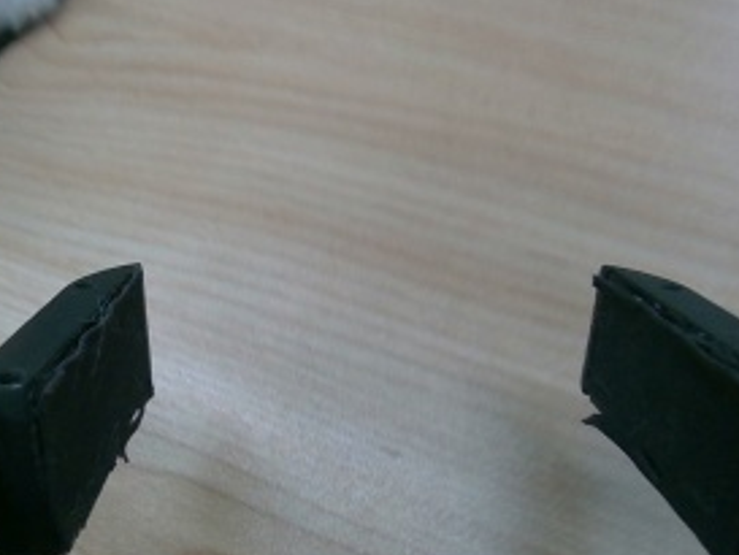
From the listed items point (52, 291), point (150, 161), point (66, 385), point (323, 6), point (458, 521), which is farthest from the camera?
point (323, 6)

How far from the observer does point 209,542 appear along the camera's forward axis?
111mm

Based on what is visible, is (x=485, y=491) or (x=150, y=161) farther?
(x=150, y=161)

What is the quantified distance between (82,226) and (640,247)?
139 mm

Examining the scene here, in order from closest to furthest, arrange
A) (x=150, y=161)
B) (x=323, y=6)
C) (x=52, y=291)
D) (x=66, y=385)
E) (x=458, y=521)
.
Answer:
1. (x=66, y=385)
2. (x=458, y=521)
3. (x=52, y=291)
4. (x=150, y=161)
5. (x=323, y=6)

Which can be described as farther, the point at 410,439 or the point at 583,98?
the point at 583,98

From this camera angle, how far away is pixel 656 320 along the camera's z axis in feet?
0.268

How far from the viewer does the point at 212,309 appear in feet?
0.445

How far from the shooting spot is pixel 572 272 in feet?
0.462

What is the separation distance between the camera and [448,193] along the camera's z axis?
0.152 metres

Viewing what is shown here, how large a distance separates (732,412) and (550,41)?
5.61 inches

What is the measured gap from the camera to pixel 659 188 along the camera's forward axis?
153mm

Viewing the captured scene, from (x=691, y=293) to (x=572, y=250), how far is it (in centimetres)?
5.8

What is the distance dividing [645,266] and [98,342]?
0.396 ft

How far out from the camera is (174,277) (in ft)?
0.459

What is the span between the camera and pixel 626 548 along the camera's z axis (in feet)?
0.368

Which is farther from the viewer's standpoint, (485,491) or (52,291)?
(52,291)

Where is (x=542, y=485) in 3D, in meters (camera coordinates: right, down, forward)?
(0.033, 0.040, 0.117)

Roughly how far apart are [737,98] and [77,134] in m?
0.186

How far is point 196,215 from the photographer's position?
0.490ft

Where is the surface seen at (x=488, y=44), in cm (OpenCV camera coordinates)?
(3.6, -7.1, 18.1)

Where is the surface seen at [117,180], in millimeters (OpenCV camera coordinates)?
(-69, -27, 156)
